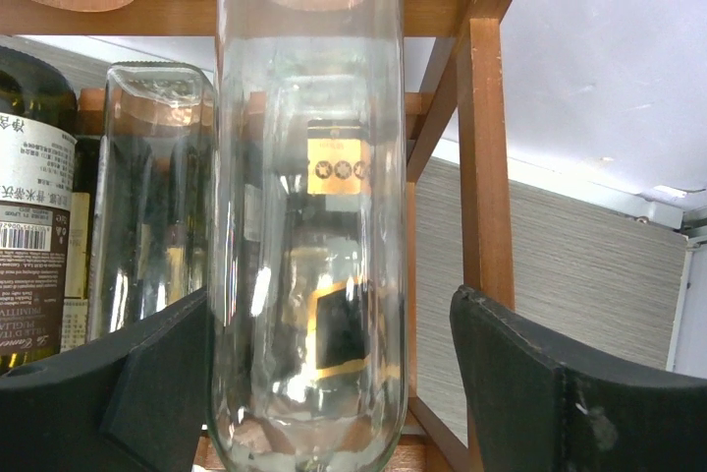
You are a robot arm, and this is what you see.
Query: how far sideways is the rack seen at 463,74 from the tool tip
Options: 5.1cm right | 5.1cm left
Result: 5.1cm right
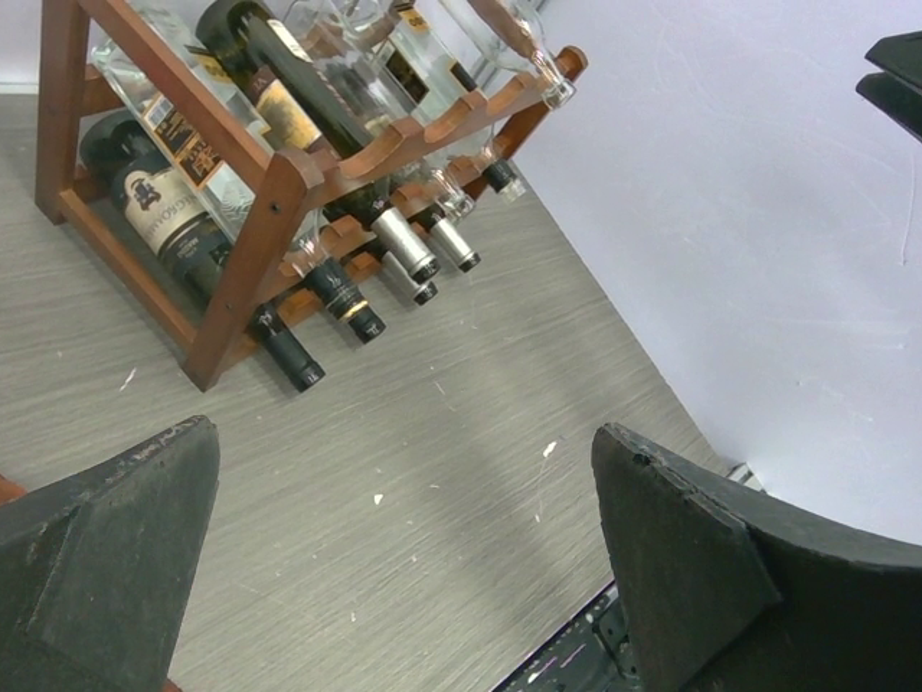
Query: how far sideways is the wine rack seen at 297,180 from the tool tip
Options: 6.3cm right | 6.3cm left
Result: 6.3cm left
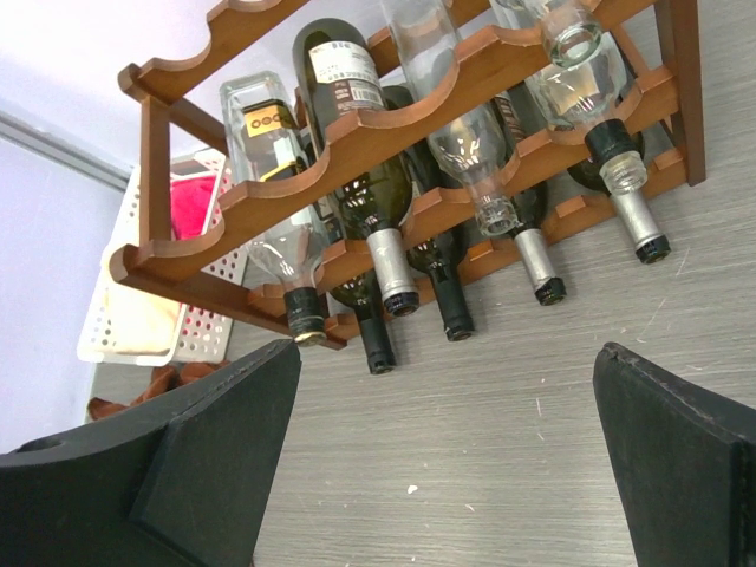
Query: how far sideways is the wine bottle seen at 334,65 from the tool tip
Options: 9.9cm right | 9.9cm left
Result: 9.9cm left
